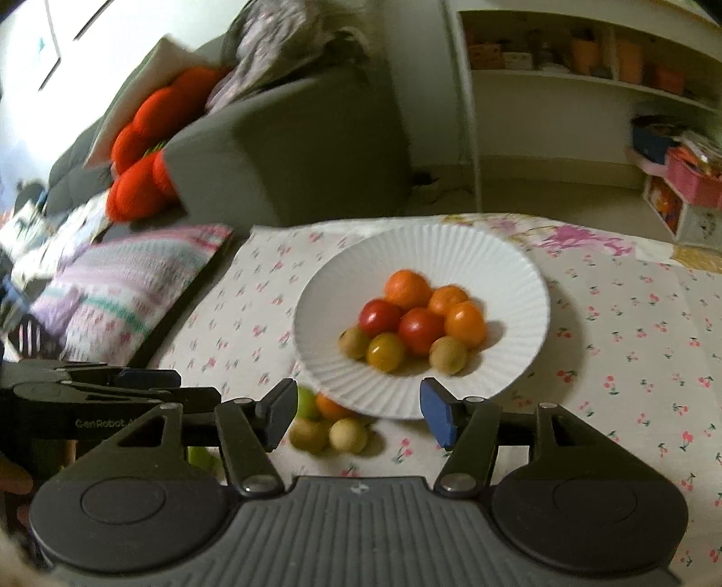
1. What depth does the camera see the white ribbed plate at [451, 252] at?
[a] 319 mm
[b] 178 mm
a
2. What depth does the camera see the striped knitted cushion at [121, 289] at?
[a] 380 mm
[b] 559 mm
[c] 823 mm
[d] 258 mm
a
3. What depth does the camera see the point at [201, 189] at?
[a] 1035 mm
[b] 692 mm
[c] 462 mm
c
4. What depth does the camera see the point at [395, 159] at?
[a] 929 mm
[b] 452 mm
a
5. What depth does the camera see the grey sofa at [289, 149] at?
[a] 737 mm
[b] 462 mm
b
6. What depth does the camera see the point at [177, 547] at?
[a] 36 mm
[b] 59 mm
a
